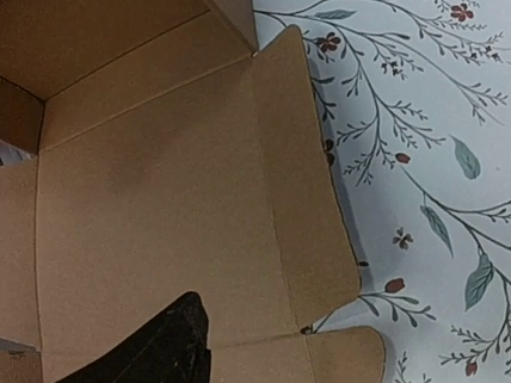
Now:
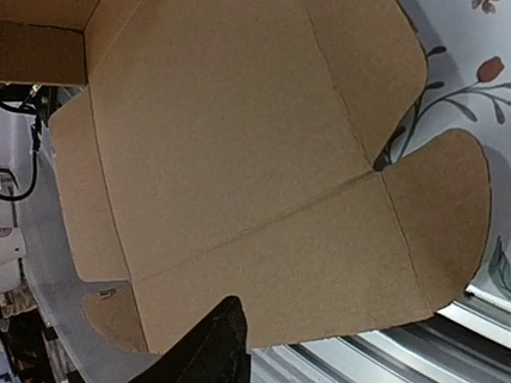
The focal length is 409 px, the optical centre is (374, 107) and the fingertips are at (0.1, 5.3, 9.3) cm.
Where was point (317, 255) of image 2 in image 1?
[244, 380]
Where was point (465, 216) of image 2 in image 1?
[364, 379]
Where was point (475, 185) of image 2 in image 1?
[374, 362]
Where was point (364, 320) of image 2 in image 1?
out of view
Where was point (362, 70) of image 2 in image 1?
[309, 269]
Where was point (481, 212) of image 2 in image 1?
[376, 379]
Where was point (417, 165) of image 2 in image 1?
[335, 339]
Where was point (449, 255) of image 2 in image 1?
out of view
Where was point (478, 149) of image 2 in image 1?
[381, 343]
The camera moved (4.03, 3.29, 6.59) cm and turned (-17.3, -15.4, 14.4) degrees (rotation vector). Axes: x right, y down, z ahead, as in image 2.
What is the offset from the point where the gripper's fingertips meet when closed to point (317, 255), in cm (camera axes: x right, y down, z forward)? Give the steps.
Match in image 1: (244, 380)
Lens distortion: too large to triangulate
Estimated depth ≈ 16.9 cm
Right of the camera ≈ -2.5 cm
Down from the camera ≈ 6.5 cm
Offset = (right, down, depth) − fingertips = (-2.5, 6.5, 16.9) − (0.1, 5.3, 9.3) = (-2.6, 1.2, 7.6) cm
Is that point where the fingertips would close? no
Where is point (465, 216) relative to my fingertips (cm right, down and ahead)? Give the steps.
Match in image 1: (364, 379)
Lens distortion: too large to triangulate
Estimated depth ≈ 11.8 cm
Right of the camera ≈ 2.7 cm
Down from the camera ≈ 3.3 cm
Offset = (right, down, depth) − fingertips = (2.7, 3.3, 11.8) − (0.1, 5.3, 9.3) = (2.6, -2.0, 2.5) cm
Is that point where the fingertips would close? no
